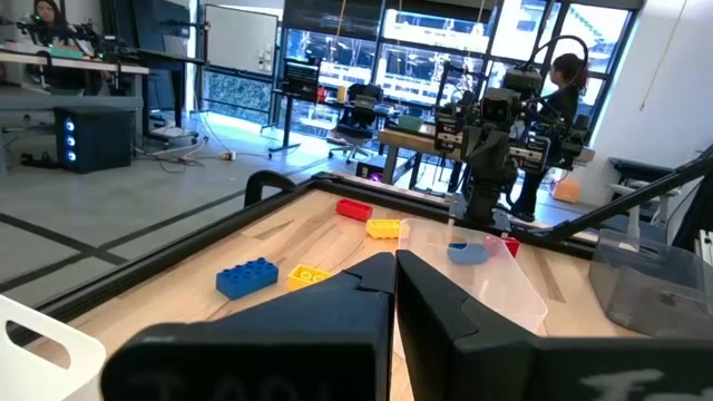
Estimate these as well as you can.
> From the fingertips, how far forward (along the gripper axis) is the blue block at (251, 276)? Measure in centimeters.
26.3 centimeters or so.
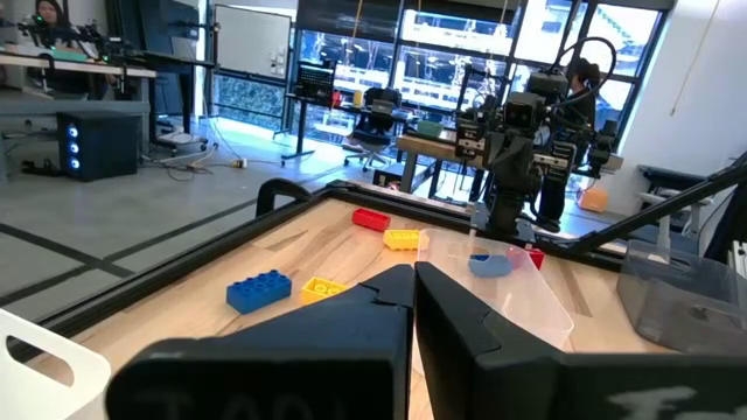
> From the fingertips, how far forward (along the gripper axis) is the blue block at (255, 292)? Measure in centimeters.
25.6 centimeters or so.
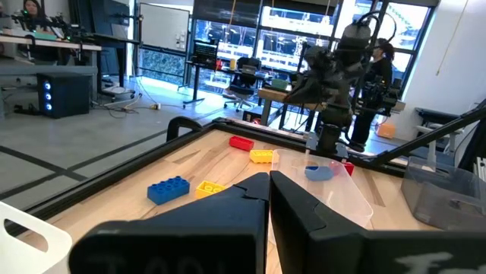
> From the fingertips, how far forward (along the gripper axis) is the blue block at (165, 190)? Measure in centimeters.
25.6 centimeters or so.
